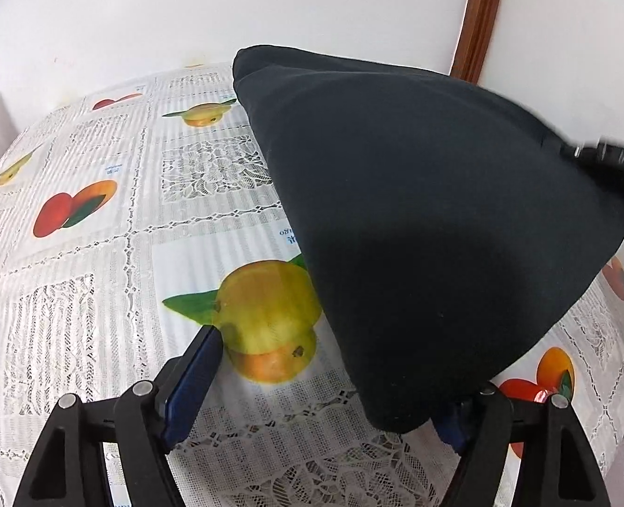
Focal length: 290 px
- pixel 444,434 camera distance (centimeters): 6.9
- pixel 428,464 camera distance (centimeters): 9.0
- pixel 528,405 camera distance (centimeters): 6.2
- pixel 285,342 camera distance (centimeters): 12.4
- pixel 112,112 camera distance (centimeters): 26.6
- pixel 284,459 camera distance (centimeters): 9.1
